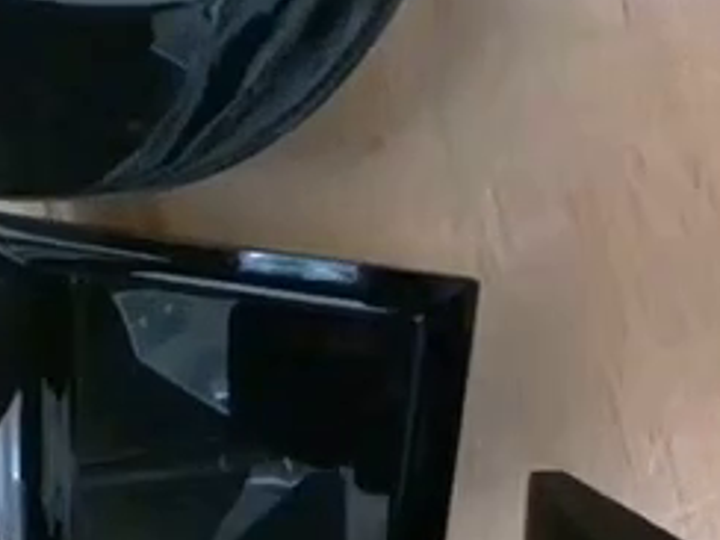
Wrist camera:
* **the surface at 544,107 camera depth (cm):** 10.6
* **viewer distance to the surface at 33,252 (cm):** 12.0
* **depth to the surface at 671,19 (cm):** 10.1
